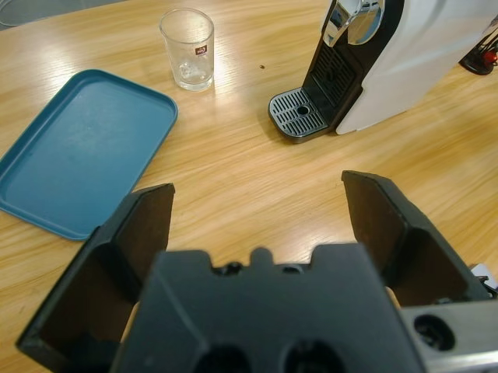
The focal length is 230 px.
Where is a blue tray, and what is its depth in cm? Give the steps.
Location: (83, 153)
Edges: (27, 221), (139, 85)
Apparent size = √((139 - 27)² + (221 - 85)²) = 176 px
True size ≈ 24.0 cm
Distance from the camera = focal length · true size / apparent size = 230 · 24.0 / 176 = 31.4 cm
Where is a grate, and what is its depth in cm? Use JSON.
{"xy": [292, 112], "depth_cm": 35.8}
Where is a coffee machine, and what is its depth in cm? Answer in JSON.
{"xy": [384, 50], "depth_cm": 23.6}
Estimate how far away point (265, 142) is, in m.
0.36
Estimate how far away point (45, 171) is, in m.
0.30
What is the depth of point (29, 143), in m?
0.31
